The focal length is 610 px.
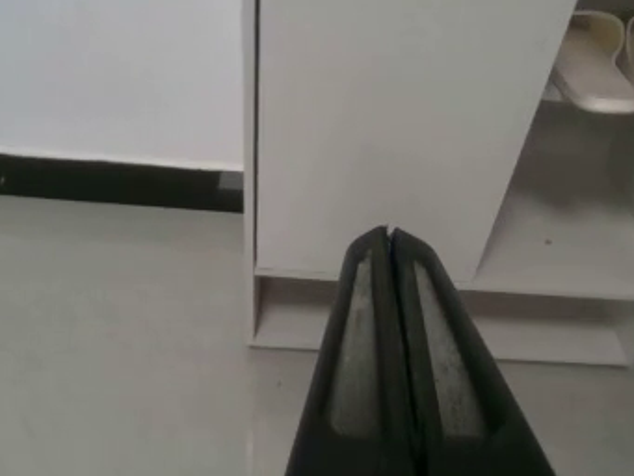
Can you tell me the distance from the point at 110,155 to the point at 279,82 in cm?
53.2

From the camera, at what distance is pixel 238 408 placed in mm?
789

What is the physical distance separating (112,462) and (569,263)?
2.134ft

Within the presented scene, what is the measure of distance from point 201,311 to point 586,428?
567 millimetres

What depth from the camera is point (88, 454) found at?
0.730 m

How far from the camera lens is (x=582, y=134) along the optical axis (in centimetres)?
99.8

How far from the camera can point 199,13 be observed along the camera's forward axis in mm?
861

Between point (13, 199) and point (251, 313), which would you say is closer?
point (251, 313)

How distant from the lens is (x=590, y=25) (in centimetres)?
72.5

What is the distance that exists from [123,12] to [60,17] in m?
0.089

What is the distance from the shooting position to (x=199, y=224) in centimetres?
101.7

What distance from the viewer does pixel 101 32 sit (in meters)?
0.880

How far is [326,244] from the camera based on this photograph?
706 millimetres

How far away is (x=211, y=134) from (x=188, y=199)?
0.129 metres

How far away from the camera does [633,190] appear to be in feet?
3.010

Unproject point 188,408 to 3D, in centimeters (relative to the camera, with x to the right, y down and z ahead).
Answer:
(-16.6, 22.0, 78.4)

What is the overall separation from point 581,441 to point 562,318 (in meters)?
0.201

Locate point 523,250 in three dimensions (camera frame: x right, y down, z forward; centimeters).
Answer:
(28.7, 1.7, 84.1)

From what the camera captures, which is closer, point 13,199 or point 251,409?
point 251,409

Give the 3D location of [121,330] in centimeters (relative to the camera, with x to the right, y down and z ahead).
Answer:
(-27.7, 13.1, 86.8)
